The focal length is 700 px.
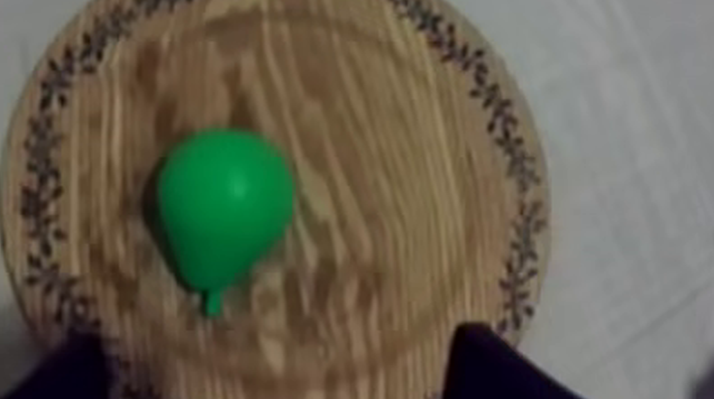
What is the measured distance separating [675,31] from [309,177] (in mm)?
330

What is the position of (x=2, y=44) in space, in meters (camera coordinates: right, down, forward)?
(-0.217, -0.095, 0.383)

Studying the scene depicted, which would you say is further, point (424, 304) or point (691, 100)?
point (691, 100)

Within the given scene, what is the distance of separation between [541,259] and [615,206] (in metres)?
0.082

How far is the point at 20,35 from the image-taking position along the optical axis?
1.269 feet

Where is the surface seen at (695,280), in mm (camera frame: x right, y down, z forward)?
(250, 62, 468)

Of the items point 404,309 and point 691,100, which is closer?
point 404,309

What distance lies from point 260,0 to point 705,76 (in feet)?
1.178

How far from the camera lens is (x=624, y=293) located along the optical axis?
0.450 metres

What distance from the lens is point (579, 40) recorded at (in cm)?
48.4

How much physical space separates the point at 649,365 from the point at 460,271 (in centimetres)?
16.3

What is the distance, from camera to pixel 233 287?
0.376 meters

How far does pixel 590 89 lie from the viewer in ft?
1.563

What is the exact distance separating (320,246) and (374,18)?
150mm

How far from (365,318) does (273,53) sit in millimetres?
167

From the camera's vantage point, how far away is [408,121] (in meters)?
0.428

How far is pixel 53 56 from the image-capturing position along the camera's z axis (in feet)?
1.231

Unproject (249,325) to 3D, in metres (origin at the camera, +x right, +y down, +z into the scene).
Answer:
(-0.058, 0.069, 0.375)

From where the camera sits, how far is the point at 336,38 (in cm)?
43.0

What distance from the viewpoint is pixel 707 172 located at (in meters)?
0.491

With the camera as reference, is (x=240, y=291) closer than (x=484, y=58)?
Yes
